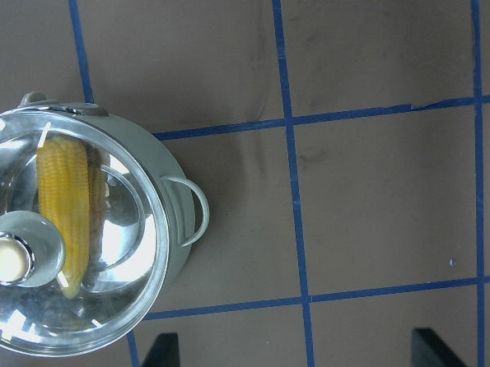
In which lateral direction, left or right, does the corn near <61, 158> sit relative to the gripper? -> left
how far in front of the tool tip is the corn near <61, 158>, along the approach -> Close to 23.8 cm.
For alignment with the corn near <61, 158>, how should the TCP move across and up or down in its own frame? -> Move the gripper 22.0 cm left and 7.7 cm up.
